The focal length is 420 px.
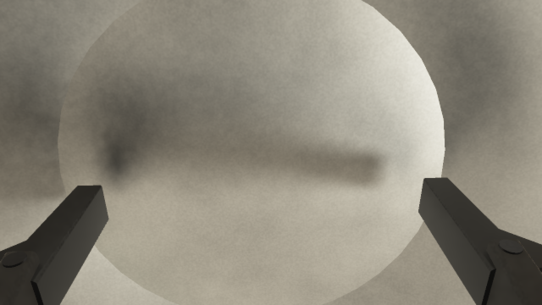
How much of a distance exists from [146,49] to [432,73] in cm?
8.2

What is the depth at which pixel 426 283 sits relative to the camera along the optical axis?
150 mm

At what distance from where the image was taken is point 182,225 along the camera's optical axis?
0.461 ft

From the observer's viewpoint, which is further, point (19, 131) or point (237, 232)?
point (237, 232)

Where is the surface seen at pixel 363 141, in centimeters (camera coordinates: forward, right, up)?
(13.1, 2.9, 0.3)

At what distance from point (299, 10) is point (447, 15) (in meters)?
0.04

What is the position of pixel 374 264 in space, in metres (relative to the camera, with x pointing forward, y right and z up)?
(0.151, 0.037, -0.040)

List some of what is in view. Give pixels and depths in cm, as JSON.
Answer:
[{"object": "plate", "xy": [269, 141], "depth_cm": 12.9}]

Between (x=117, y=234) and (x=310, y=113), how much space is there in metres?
0.08

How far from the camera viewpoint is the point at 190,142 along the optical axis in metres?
0.13

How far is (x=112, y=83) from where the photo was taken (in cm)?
11.9

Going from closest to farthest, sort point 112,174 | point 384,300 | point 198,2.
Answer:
point 198,2 < point 112,174 < point 384,300

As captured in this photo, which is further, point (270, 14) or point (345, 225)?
point (345, 225)

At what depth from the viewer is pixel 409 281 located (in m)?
0.15

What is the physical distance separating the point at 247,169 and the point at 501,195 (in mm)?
81

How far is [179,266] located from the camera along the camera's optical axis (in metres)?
0.15

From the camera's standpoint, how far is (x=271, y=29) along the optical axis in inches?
4.52

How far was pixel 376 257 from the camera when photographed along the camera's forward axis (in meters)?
0.15
